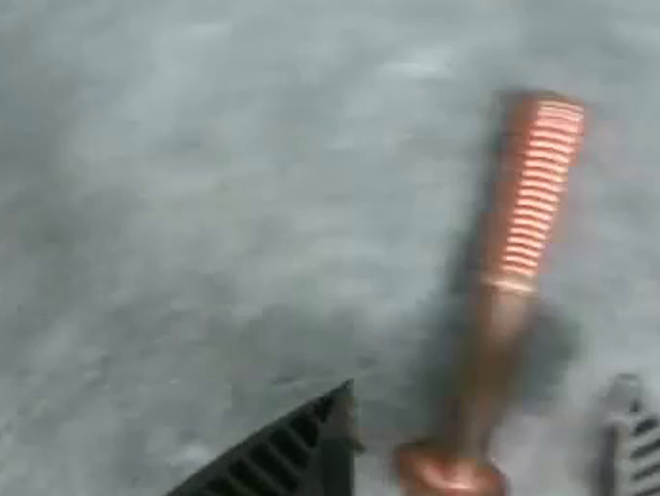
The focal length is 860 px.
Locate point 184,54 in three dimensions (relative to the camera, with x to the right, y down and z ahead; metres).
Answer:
(-0.025, -0.033, 0.151)

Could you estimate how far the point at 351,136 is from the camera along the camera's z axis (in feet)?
0.474

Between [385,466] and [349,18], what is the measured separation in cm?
8.2

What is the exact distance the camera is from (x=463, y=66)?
0.134 metres

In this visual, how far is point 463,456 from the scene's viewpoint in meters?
0.152

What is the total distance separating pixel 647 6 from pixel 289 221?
68 millimetres

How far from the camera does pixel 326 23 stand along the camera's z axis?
140 millimetres

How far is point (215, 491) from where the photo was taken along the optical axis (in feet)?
0.351

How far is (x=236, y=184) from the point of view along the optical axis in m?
0.155

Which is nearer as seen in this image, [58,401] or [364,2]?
[364,2]

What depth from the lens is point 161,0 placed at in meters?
0.150

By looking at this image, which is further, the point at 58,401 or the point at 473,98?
the point at 58,401

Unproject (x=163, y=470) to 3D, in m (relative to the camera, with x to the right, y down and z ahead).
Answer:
(-0.034, 0.046, 0.181)

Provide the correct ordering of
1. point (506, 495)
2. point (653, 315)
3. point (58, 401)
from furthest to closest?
point (58, 401), point (506, 495), point (653, 315)

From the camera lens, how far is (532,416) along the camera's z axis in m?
0.149

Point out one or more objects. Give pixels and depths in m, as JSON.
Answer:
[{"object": "bolt", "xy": [509, 276], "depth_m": 0.141}]

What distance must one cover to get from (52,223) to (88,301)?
0.017 m

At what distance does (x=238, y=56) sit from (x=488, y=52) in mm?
43
